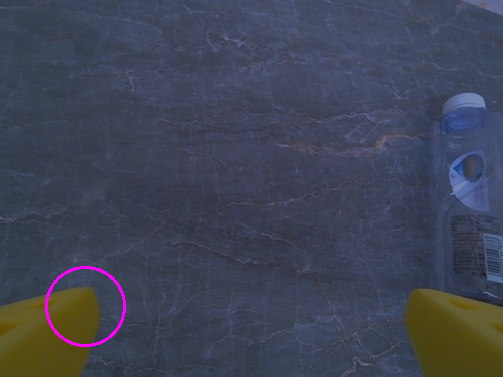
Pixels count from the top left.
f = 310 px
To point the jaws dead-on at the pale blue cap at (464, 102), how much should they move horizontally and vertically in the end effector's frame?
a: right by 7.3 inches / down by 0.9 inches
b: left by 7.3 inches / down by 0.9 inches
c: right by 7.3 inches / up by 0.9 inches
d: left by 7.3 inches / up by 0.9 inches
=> c: right by 7.3 inches / up by 0.9 inches
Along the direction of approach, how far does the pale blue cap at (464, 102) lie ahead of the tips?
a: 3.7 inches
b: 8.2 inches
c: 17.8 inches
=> b: 8.2 inches
